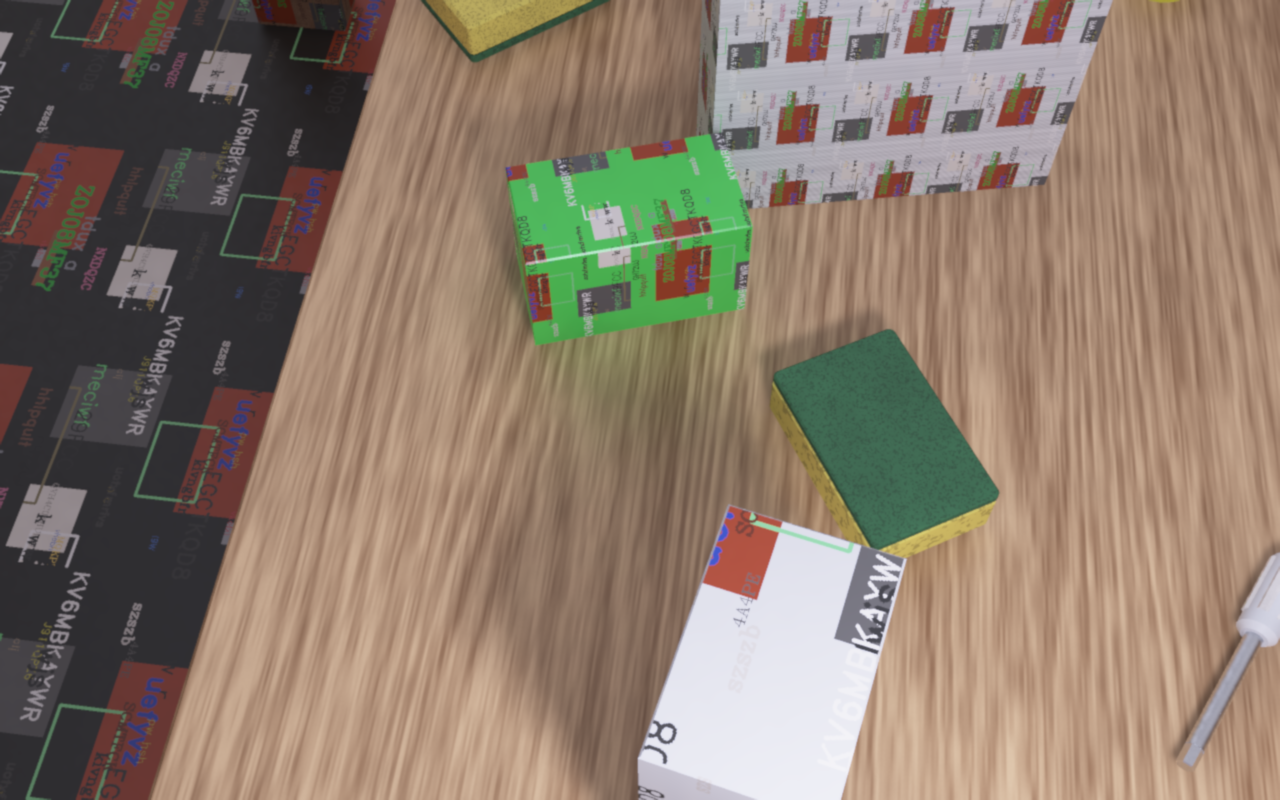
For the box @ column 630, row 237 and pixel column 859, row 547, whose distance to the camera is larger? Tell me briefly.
The box @ column 630, row 237, by depth.
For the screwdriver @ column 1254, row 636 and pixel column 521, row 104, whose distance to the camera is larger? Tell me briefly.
Pixel column 521, row 104, by depth.
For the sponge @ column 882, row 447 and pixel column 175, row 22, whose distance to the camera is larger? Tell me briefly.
Pixel column 175, row 22, by depth.
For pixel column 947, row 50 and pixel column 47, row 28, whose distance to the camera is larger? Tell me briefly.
Pixel column 47, row 28, by depth.
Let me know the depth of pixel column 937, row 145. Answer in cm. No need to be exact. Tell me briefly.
About 77 cm from the camera.
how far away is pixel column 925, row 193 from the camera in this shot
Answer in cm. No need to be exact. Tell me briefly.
Close to 80 cm.
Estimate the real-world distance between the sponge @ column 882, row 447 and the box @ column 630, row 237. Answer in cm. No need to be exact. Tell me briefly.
Estimated: 16 cm.
